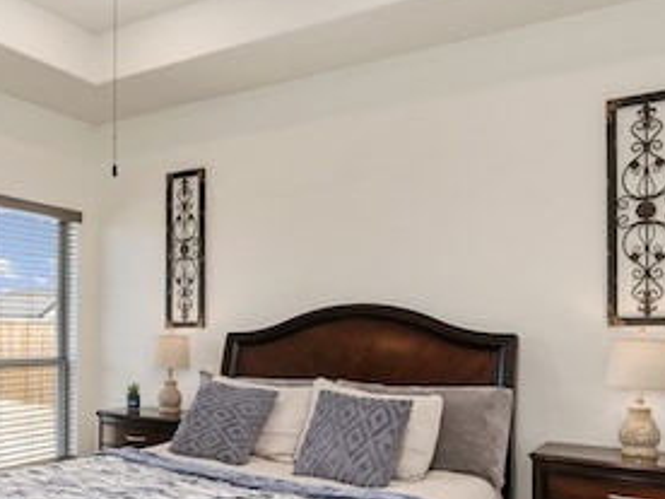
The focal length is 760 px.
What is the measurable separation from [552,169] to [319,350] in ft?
4.86

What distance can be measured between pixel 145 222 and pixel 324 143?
55.3 inches

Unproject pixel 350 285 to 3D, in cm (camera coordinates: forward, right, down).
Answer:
(433, 8, 21)

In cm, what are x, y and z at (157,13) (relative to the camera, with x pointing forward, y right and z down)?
(434, -100, -132)

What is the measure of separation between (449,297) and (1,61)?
275 centimetres

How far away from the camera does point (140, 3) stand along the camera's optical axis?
4.22 metres

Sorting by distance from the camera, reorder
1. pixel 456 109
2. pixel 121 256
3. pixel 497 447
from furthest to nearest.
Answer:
pixel 121 256 → pixel 456 109 → pixel 497 447

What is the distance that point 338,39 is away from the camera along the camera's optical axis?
13.4 ft

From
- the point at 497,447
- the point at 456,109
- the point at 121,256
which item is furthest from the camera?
the point at 121,256

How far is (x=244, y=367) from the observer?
440cm

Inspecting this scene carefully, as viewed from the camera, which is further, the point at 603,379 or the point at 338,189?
the point at 338,189

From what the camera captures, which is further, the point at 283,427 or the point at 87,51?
the point at 87,51

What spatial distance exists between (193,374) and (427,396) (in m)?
1.85

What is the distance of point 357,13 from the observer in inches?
150

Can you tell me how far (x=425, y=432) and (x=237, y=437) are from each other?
870 millimetres

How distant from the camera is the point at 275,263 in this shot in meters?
4.58

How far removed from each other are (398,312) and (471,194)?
0.70 metres

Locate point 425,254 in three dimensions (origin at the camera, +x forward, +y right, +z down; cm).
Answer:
(416, 47, 4)

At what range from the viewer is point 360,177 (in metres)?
4.39

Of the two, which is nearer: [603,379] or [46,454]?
[603,379]

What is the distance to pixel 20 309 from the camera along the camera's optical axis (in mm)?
4687

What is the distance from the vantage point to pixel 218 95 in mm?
4857

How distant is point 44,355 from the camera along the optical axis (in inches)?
191
